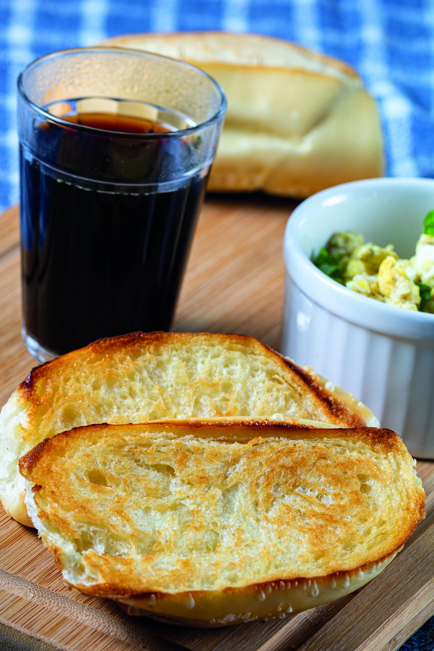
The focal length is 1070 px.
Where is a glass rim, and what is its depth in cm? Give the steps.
Position in the image: (122, 134)
Edges: (17, 85), (226, 107)
Size in the image = √((226 - 17)² + (107 - 85)²) = 210 px
Real size ≈ 7.4 cm
Distance from the camera = focal length · real size / size in the image = 1070 · 7.4 / 210 = 37.7 cm
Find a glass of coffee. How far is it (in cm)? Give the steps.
Position in the image: (109, 191)
Edges: (78, 347), (132, 50)
Size in the image = √((132 - 78)² + (347 - 50)²) = 302 px
Real size ≈ 11.4 cm
Distance from the camera = focal length · real size / size in the image = 1070 · 11.4 / 302 = 40.4 cm
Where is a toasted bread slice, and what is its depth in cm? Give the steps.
Position in the image: (221, 514)
Edges: (32, 514), (423, 514)
Size in the image = 423 - 32 = 391 px
Real size ≈ 12.2 cm
Distance from the camera = focal length · real size / size in the image = 1070 · 12.2 / 391 = 33.4 cm
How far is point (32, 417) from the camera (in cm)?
35.5
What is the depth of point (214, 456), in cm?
34.4
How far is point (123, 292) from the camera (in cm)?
41.0
